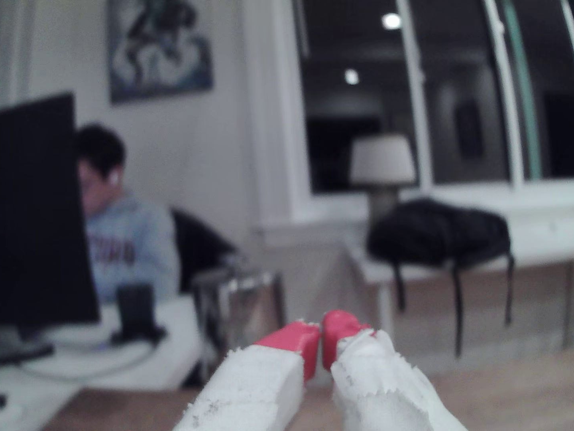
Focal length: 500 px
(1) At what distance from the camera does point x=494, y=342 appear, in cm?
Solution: approximately 193.2 cm
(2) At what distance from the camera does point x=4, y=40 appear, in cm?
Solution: approximately 205.4 cm
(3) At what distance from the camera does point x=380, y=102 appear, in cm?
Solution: approximately 201.6 cm
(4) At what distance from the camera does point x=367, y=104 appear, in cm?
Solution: approximately 201.9 cm
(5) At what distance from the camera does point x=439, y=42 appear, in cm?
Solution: approximately 197.5 cm
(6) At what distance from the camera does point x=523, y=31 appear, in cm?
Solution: approximately 193.2 cm
